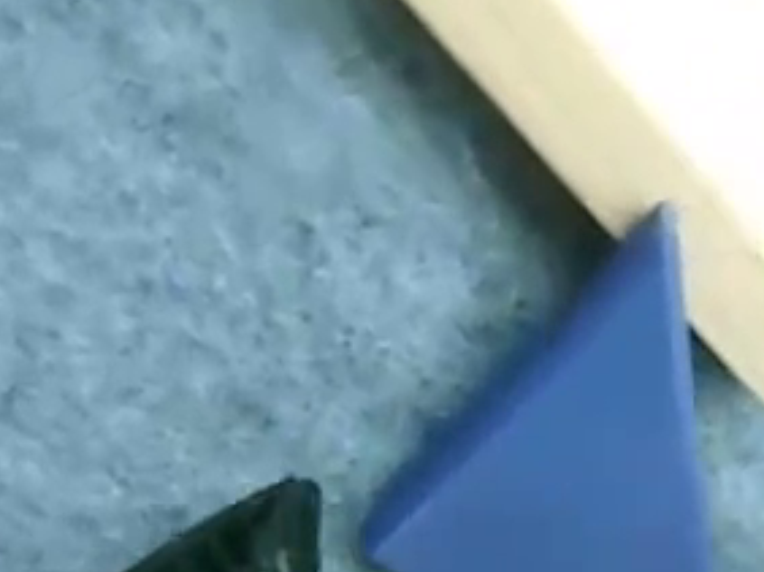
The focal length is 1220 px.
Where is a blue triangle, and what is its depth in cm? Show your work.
Location: (548, 519)
Opposite edges: (372, 514), (701, 486)
Size in the image = sqrt((701 - 372)^2 + (514 - 486)^2) = 330 px
Actual size ≈ 3.4 cm
Depth = focal length * actual size / size in the image = 1220 * 3.4 / 330 = 12.6 cm
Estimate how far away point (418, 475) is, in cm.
12.6
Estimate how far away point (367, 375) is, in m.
0.127
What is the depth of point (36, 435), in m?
0.130
